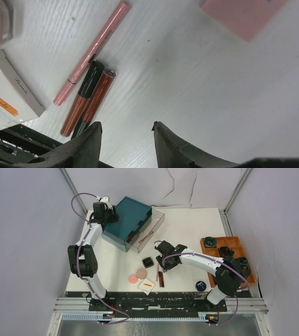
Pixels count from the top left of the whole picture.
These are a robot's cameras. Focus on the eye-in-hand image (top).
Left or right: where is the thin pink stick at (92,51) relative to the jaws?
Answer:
Left
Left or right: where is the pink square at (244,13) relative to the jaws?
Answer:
Right
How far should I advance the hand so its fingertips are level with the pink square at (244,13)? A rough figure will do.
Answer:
7 cm
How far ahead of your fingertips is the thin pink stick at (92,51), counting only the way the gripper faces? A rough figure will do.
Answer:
7 cm
